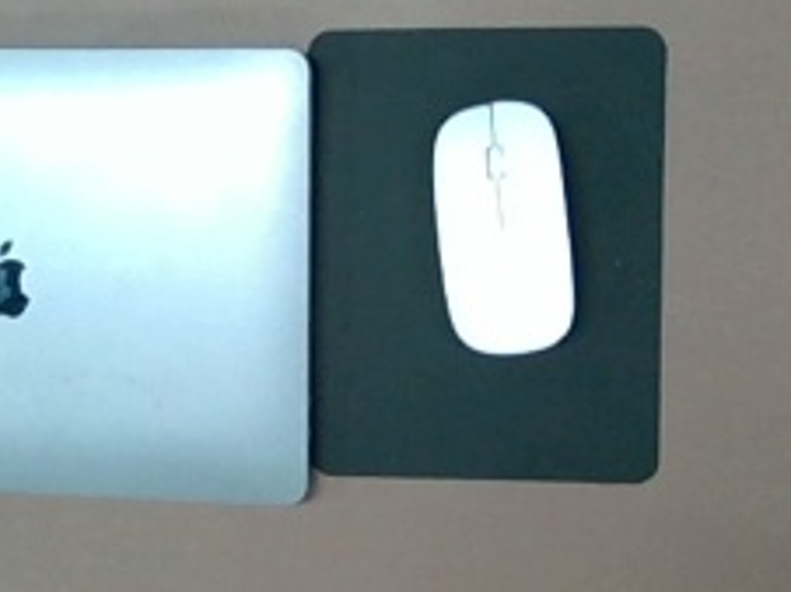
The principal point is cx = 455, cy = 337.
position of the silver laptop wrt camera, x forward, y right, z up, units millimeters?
(647, -215, 31)
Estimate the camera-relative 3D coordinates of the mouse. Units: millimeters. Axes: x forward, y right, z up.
(604, 21, 60)
